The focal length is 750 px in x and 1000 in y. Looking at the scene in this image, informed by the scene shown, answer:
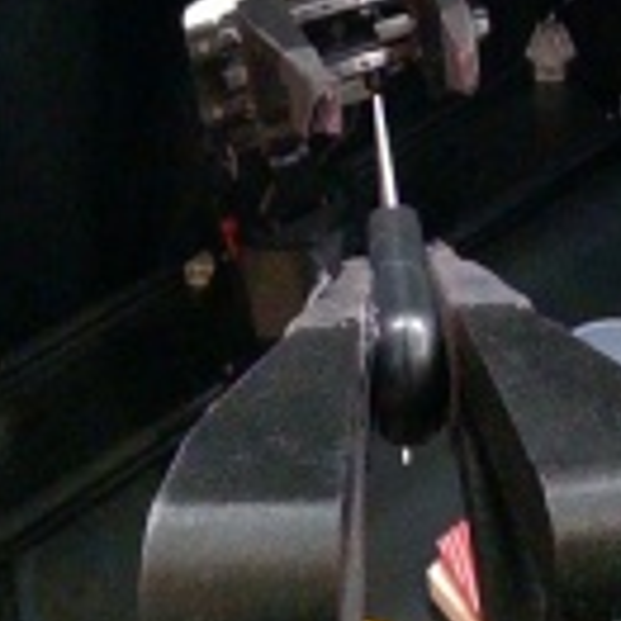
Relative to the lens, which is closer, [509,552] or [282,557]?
[282,557]

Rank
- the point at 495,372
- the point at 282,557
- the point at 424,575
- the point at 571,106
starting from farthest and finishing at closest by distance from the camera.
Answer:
the point at 571,106 → the point at 424,575 → the point at 495,372 → the point at 282,557

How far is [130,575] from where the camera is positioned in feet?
2.102

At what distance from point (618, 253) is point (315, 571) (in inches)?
28.41

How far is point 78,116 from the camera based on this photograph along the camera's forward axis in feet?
2.692

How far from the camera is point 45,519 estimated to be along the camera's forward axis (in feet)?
2.256

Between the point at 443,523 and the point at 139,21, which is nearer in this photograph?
the point at 443,523

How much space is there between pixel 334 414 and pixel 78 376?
30.48 inches

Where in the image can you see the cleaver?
(391, 196)

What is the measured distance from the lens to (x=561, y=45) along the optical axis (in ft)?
3.214

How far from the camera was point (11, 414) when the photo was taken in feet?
2.647

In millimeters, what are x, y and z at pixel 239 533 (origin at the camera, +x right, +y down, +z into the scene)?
(-7, 16, 75)

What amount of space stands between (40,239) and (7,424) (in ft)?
0.527

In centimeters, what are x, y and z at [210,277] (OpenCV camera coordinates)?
(-11.1, -3.0, 85.3)

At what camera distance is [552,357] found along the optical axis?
96 mm

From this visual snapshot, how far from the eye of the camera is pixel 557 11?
0.974 m

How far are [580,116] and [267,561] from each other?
3.050 feet

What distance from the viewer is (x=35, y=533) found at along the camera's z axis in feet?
2.250
